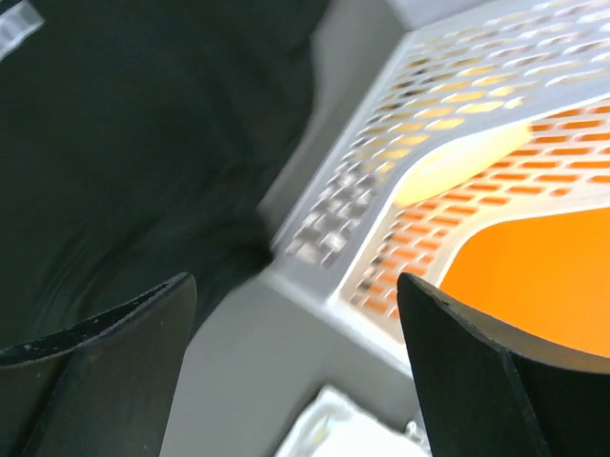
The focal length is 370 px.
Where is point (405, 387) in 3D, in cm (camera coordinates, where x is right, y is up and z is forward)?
(11.0, -17.1, 40.5)

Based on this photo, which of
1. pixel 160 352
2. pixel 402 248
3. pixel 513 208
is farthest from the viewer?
pixel 402 248

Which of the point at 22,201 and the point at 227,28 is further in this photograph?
the point at 227,28

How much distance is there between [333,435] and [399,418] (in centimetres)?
13.5

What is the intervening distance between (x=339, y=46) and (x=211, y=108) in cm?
12.6

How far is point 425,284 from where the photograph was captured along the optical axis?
0.13m

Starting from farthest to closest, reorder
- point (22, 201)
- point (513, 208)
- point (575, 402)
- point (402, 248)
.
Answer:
point (402, 248)
point (513, 208)
point (22, 201)
point (575, 402)

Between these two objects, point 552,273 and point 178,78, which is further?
point 552,273

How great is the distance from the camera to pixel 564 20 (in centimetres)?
22.1

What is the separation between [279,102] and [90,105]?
12.2 centimetres

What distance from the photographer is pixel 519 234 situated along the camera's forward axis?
29.1 cm

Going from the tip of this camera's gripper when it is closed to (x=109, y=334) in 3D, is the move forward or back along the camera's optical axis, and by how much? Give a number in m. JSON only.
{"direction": "back", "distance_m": 0.064}

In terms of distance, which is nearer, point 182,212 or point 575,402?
point 575,402

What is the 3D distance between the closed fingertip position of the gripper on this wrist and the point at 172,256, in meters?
0.12

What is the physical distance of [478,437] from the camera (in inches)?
3.22

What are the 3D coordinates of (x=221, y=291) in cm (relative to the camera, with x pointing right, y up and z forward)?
(-5.9, -4.2, 26.3)

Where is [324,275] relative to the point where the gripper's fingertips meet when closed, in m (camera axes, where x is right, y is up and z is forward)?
(0.016, -0.007, 0.082)

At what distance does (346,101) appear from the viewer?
1.028 feet

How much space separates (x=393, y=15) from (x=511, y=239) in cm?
21.8

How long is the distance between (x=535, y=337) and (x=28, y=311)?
23.8 centimetres

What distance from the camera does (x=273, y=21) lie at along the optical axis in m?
0.26

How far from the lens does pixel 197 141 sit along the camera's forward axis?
244mm

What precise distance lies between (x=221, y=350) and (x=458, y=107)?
9.26 inches

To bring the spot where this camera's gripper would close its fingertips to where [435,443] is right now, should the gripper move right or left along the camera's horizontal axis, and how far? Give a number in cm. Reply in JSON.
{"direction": "right", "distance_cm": 4.2}

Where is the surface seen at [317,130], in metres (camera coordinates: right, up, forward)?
(0.010, 0.081, 0.301)

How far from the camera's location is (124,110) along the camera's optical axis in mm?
218

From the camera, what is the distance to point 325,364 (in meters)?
0.33
